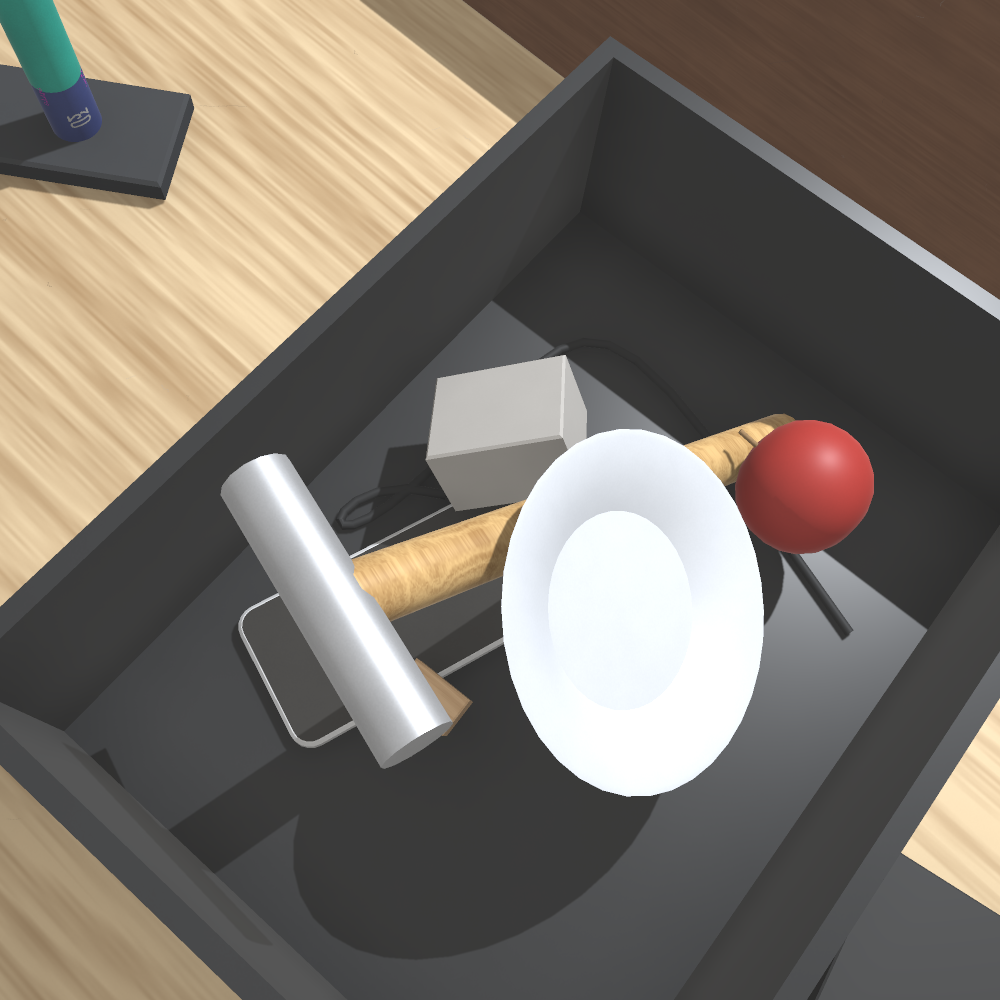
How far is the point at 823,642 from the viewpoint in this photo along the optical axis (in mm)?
512

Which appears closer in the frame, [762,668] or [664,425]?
[762,668]

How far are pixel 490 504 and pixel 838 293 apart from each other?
0.641 ft

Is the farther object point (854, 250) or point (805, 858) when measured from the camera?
point (854, 250)

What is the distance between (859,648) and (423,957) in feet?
0.825

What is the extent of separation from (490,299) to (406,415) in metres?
0.082

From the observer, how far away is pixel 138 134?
1.901ft

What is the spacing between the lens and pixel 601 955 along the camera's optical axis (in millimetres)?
455

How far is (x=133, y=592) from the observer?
438 millimetres

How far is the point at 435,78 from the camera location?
24.62 inches

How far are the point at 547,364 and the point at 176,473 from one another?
0.581ft

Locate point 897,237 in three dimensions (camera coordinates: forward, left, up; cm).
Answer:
(45.9, -17.5, 11.5)

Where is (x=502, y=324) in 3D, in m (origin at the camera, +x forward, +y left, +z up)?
(0.565, -0.001, 0.095)

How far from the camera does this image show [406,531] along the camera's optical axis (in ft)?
1.675

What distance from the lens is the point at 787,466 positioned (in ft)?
1.483

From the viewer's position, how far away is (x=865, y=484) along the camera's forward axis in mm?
455

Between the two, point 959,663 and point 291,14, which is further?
point 291,14
